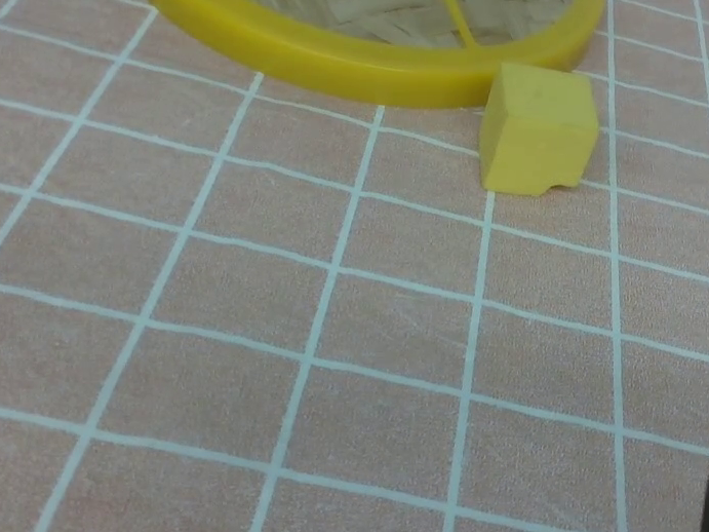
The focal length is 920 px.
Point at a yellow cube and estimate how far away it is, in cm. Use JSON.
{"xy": [540, 117], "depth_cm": 32.5}
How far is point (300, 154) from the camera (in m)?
0.33
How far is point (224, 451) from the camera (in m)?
0.24
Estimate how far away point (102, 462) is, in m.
0.23
